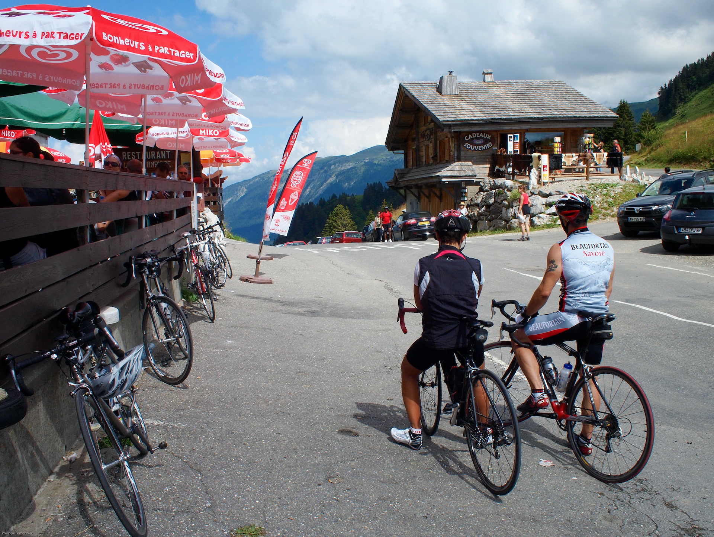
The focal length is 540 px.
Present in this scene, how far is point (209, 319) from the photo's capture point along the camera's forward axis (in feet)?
24.7

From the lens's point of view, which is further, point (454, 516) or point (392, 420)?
point (392, 420)

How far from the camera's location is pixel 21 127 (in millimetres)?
9305

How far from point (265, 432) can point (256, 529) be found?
1.22 metres

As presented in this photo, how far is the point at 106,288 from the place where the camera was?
4.84 meters

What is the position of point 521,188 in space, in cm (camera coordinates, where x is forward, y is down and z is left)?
(2870, -427, -878)

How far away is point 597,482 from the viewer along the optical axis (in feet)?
11.7

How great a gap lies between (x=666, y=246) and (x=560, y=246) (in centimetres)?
1364

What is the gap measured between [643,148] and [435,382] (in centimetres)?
6614

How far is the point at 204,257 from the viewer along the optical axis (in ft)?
29.5

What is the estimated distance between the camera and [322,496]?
3.32 m

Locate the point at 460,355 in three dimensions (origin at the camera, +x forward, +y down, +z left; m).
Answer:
(3.71, 0.60, -0.71)

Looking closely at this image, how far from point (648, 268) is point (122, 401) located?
12.5m

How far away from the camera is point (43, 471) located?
3.29 m

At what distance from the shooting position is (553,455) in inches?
155

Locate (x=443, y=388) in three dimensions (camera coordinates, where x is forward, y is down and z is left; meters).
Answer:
(5.33, 1.19, -0.86)

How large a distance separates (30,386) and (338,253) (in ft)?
54.4

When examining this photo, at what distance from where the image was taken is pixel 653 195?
1925 cm

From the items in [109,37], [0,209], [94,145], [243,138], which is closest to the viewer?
[0,209]

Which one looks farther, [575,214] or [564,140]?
[564,140]

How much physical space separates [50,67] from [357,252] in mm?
13743

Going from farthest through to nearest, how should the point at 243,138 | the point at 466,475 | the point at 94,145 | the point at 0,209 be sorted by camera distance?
the point at 243,138 → the point at 94,145 → the point at 466,475 → the point at 0,209

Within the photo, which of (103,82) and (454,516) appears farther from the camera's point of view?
(103,82)
